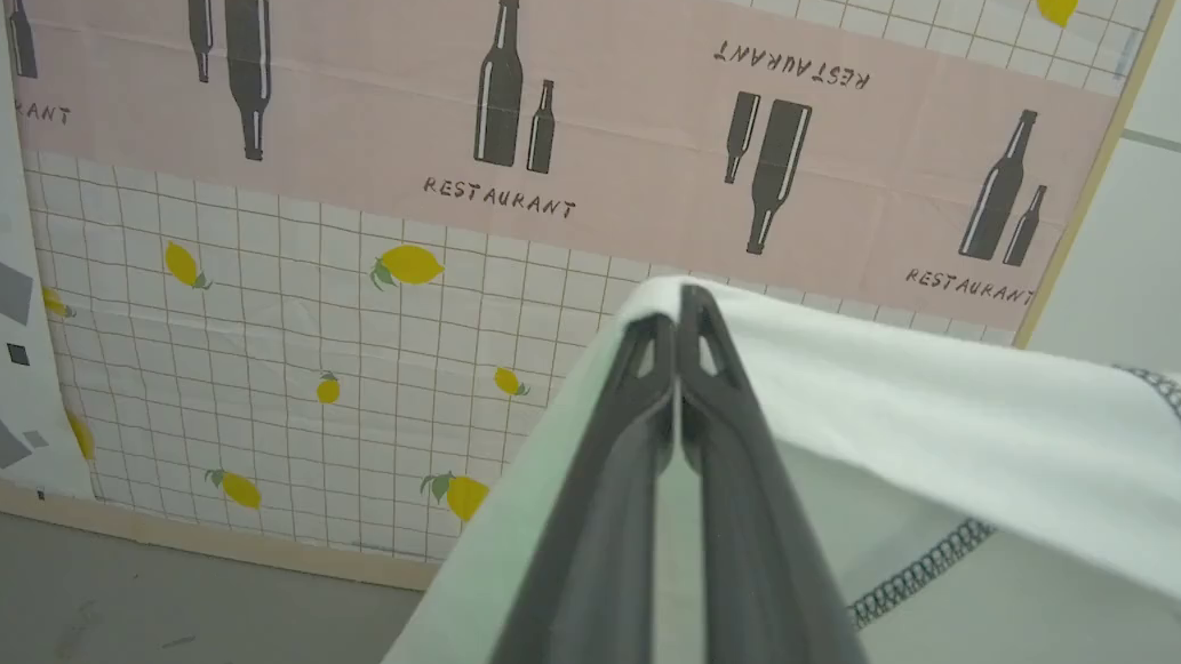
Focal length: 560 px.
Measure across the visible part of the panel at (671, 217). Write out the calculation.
Physical size ~ 128.1 cm
Edges: (33, 217), (1066, 217)
Apparent size = 1066 - 33 = 1033 px
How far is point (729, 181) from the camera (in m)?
0.664
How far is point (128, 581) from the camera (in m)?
0.803
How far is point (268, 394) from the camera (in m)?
0.752
